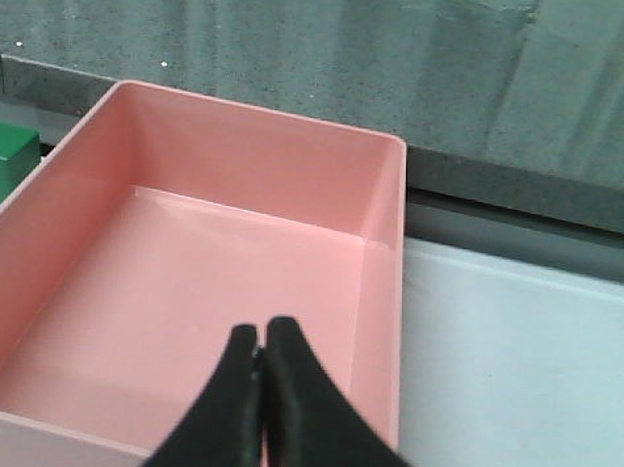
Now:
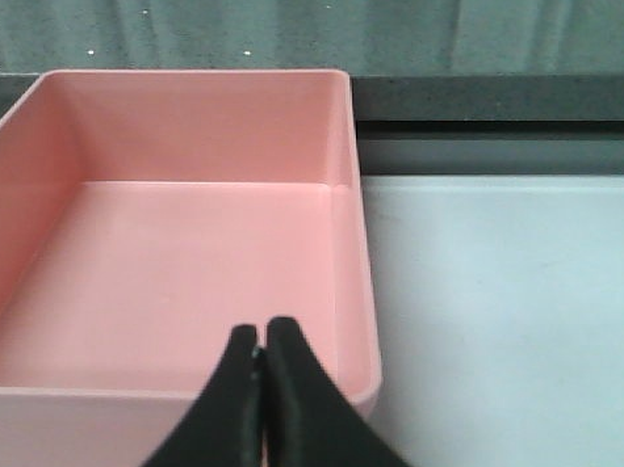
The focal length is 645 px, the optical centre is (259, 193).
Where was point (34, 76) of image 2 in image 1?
[109, 82]
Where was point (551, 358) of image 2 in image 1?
[544, 466]
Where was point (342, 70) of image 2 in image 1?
[400, 136]
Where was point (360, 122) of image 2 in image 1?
[410, 189]
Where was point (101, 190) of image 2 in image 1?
[149, 199]
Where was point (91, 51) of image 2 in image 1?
[164, 63]
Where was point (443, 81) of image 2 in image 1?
[495, 168]
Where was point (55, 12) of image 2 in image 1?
[133, 8]
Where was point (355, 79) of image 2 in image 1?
[411, 148]
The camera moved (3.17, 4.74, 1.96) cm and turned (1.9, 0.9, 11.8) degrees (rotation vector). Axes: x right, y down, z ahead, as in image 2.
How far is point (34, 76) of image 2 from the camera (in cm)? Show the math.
Match in image 1: (109, 82)
Lens distortion: small
Corrected for the turn = (109, 82) rotated by (-1.9, -0.9, -11.8) degrees = (82, 137)
Disparity in y = 137 - 76 = 61 px
Pixels from centre = 137 - 193 = -56 px
Depth = (focal length * move down - pixels from centre * move ahead) / disparity = (645 * 4.74 - (-56) * 1.96) / 61 = (3057.3 - (-109.76)) / 61 = 3167.06 / 61 = 51.9 cm
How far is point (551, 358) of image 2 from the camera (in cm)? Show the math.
Match in image 1: (544, 466)
Lens distortion: small
Corrected for the turn = (544, 466) rotated by (-1.9, -0.9, -11.8) degrees = (588, 425)
Disparity in y = 425 - 358 = 67 px
Pixels from centre = 425 - 193 = 232 px
Depth = (focal length * move down - pixels from centre * move ahead) / disparity = (645 * 4.74 - 232 * 1.96) / 67 = (3057.3 - 454.72) / 67 = 2602.58 / 67 = 38.8 cm
